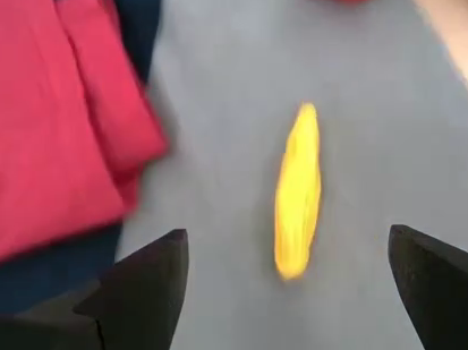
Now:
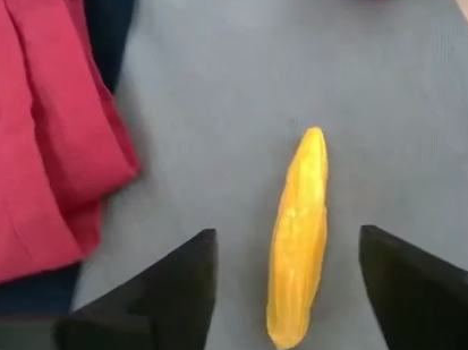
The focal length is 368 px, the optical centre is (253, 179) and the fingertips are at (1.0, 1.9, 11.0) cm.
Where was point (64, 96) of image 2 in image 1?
[109, 89]
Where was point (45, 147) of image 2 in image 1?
[96, 129]
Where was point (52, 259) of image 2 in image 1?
[103, 216]
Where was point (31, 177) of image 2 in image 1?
[87, 153]
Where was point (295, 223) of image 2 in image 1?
[294, 181]
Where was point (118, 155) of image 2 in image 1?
[153, 134]
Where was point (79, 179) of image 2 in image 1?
[124, 151]
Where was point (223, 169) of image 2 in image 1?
[235, 141]
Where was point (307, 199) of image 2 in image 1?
[303, 162]
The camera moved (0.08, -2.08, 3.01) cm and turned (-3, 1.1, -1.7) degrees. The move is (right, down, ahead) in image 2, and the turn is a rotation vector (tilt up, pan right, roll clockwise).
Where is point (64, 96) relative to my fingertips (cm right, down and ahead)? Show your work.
Match in image 1: (109, 89)
Lens distortion: small
Corrected for the turn = (109, 89) rotated by (3, -1.1, 1.7) degrees = (102, 63)
Disparity in x = 102 − 64 = 38 px
Pixels from centre = 102 − 253 = -151 px
Depth = (focal length × move right − pixels from centre × move ahead) ÷ disparity = (368 × 0.08 − (-151) × 3.01) ÷ 38 = (29.44 − (-454.51)) ÷ 38 = 483.95 ÷ 38 = 12.7 cm
Right of the camera = (x − centre x) × depth ÷ focal length = (64 − 253) × 12.7 ÷ 368 = -6.5 cm
Down from the camera = (y − centre y) × depth ÷ focal length = (96 − 179) × 12.7 ÷ 368 = -2.9 cm
Offset = (right, down, depth) − fingertips = (-6.5, -2.9, 12.7) − (1.0, 1.9, 11.0) = (-7.5, -4.8, 1.7) cm
Would closing now pinch that exact spot? no
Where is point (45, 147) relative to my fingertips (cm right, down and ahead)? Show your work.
Match in image 1: (96, 129)
Lens distortion: small
Corrected for the turn = (96, 129) rotated by (3, -1.1, 1.7) degrees = (88, 104)
Disparity in x = 88 − 45 = 43 px
Pixels from centre = 88 − 253 = -165 px
Depth = (focal length × move right − pixels from centre × move ahead) ÷ disparity = (368 × 0.08 − (-165) × 3.01) ÷ 43 = (29.44 − (-496.65)) ÷ 43 = 526.09 ÷ 43 = 12.2 cm
Right of the camera = (x − centre x) × depth ÷ focal length = (45 − 253) × 12.2 ÷ 368 = -6.9 cm
Down from the camera = (y − centre y) × depth ÷ focal length = (147 − 179) × 12.2 ÷ 368 = -1.1 cm
Offset = (right, down, depth) − fingertips = (-6.9, -1.1, 12.2) − (1.0, 1.9, 11.0) = (-7.9, -3.0, 1.2) cm
Would closing now pinch that exact spot? no
